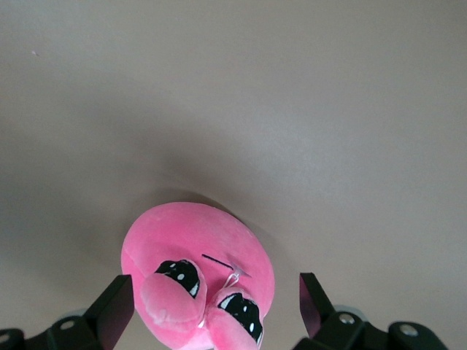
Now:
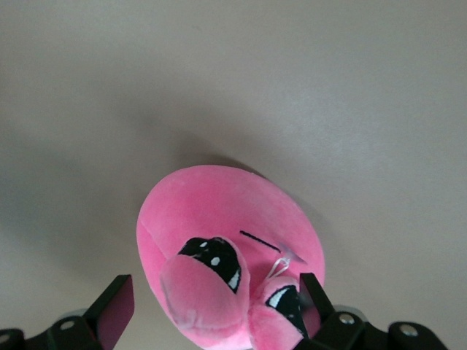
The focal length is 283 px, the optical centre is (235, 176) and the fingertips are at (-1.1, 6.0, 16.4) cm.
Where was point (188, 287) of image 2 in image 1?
[161, 295]
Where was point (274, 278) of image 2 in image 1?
[227, 288]
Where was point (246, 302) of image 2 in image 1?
[202, 305]
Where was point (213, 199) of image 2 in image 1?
[181, 231]
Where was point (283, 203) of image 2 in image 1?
[238, 231]
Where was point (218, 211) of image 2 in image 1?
[185, 240]
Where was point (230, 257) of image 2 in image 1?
[192, 273]
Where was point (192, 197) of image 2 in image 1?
[165, 230]
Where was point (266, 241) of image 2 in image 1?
[222, 261]
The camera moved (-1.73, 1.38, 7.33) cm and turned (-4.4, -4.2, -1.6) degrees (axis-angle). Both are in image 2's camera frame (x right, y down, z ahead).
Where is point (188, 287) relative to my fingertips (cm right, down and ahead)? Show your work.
Match in image 1: (161, 295)
Lens distortion: small
Without the rotation = (161, 295) rotated by (4.4, 4.2, 1.6) degrees = (182, 267)
Shift in y = 267 − 287 = -20 px
Pixels from centre = 267 − 176 = 91 px
Depth = (focal length × move down − pixels from centre × move ahead) ÷ shift = (283 × 1.38 − 91 × 7.33) ÷ (-20) = (390.54 − 667.03) ÷ (-20) = -276.49 ÷ (-20) = 13.8 cm
Right of the camera = (x − centre x) × depth ÷ focal length = (188 − 235) × 13.8 ÷ 283 = -2.3 cm
Down from the camera = (y − centre y) × depth ÷ focal length = (287 − 176) × 13.8 ÷ 283 = 5.4 cm
From the fingertips = (right, down, depth) − fingertips = (-2.3, 5.4, 13.8) − (-1.1, 6.0, 16.4) = (-1.2, -0.6, -2.6) cm
Between the fingers? yes
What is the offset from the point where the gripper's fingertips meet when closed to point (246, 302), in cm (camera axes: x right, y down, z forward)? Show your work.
Match in image 1: (202, 305)
Lens distortion: small
Without the rotation = (202, 305) rotated by (4.4, 4.2, 1.6) degrees = (220, 278)
Shift in x = 220 − 246 = -26 px
Pixels from centre = 220 − 235 = -15 px
Depth = (focal length × move right − pixels from centre × move ahead) ÷ shift = (283 × (-1.73) − (-15) × 7.33) ÷ (-26) = (-489.59 − (-109.95)) ÷ (-26) = -379.64 ÷ (-26) = 14.6 cm
Right of the camera = (x − centre x) × depth ÷ focal length = (246 − 235) × 14.6 ÷ 283 = 0.6 cm
Down from the camera = (y − centre y) × depth ÷ focal length = (302 − 176) × 14.6 ÷ 283 = 6.5 cm
From the fingertips = (right, down, depth) − fingertips = (0.6, 6.5, 14.6) − (-1.1, 6.0, 16.4) = (1.7, 0.5, -1.8) cm
Between the fingers? yes
